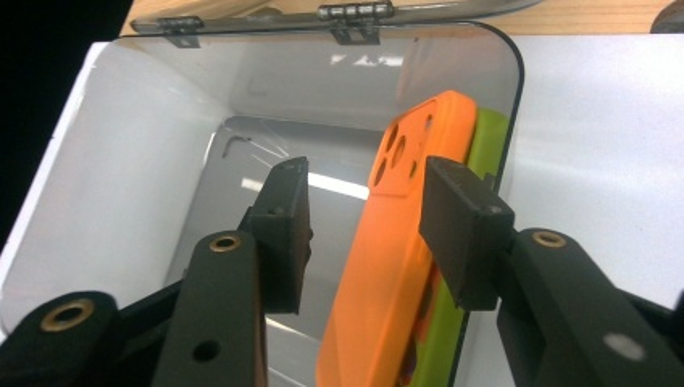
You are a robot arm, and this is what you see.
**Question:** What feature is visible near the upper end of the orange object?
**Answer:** The orange object has several rounded cutouts near its upper end.

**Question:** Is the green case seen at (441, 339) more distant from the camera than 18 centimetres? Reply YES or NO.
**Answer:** NO

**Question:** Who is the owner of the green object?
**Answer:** The photo does not show who owns the green object, so this cannot be determined.

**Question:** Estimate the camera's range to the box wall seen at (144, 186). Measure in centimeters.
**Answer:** 24.7 centimetres

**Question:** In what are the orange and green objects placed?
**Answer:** They are placed inside an open, see-through box with a hinged lid.

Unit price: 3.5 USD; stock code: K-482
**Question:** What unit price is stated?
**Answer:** The stated unit price is 3.5 USD.

